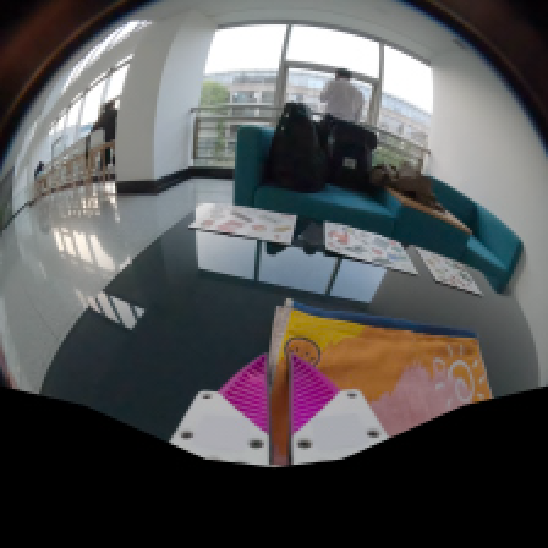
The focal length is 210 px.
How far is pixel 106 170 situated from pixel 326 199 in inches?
140.70

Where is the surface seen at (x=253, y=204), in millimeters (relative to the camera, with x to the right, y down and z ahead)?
(-87, -284, 847)

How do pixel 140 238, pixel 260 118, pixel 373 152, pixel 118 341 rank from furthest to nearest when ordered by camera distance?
pixel 260 118 > pixel 140 238 > pixel 373 152 > pixel 118 341

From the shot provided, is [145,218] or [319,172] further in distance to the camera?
[145,218]

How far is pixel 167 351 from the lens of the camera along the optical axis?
0.636 ft

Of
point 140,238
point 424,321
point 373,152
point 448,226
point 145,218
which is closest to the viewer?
point 424,321

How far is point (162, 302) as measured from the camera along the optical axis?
0.807ft

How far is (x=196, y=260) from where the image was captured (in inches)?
12.78

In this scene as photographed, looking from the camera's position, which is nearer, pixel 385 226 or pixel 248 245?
pixel 248 245

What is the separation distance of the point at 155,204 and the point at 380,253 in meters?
2.164

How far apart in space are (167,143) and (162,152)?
0.144 m

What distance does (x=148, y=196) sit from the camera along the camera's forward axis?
2.050 metres

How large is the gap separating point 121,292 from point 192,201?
1952mm

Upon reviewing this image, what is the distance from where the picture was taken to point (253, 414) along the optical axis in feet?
0.272

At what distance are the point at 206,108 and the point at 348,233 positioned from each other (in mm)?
2929

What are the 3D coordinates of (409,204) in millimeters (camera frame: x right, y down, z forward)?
(552, -282, 712)

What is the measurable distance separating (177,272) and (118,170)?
2.824m

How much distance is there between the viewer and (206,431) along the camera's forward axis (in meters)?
0.066

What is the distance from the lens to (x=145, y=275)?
0.281 metres

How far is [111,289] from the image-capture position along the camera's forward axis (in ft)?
0.804

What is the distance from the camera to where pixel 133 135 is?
5.473ft

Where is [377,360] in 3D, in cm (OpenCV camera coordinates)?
(11.2, 9.5, 19.9)

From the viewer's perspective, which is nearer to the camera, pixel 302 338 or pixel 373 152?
pixel 302 338
